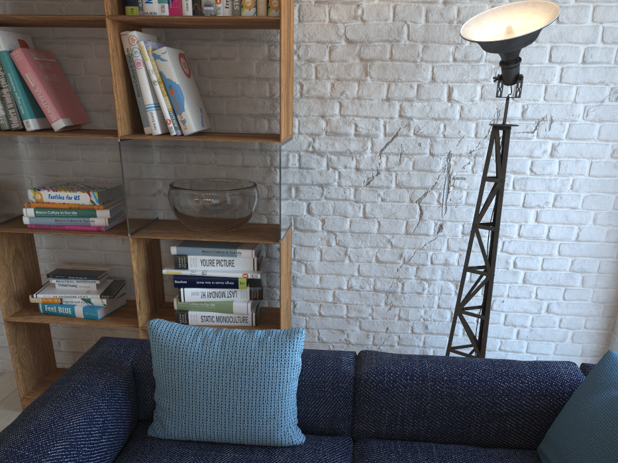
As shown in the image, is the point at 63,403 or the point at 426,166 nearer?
the point at 63,403

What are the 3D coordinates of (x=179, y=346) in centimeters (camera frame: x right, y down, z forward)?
(-42, 37, 183)

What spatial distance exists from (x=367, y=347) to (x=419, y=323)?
30 cm

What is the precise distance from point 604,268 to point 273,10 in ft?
6.11

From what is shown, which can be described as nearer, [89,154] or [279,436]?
[279,436]

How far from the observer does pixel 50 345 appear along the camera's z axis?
306 cm

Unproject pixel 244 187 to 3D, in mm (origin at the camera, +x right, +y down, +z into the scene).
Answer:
(-305, -200, 2800)

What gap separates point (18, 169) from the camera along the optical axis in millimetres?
2853

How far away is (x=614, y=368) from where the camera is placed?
168cm

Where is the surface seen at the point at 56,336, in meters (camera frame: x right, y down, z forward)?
(-1.40, 0.57, 3.13)

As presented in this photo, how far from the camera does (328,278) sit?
9.54 feet

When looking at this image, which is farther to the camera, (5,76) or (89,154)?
(89,154)

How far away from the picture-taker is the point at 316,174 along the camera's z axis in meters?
2.80

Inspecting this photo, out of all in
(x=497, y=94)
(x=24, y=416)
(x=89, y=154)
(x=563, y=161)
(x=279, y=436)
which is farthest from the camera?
(x=89, y=154)

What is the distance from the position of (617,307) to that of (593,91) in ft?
3.30

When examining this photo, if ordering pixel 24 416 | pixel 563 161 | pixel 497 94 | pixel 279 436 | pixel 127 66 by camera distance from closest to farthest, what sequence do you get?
pixel 24 416 < pixel 279 436 < pixel 497 94 < pixel 127 66 < pixel 563 161

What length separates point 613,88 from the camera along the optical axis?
8.55 feet

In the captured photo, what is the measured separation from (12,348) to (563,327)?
8.85 ft

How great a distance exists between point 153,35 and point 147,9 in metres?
0.23

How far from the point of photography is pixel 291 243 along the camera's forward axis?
9.19 ft

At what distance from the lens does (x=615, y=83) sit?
260 centimetres

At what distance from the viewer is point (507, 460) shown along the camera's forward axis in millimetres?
1778

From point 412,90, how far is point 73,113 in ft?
4.85
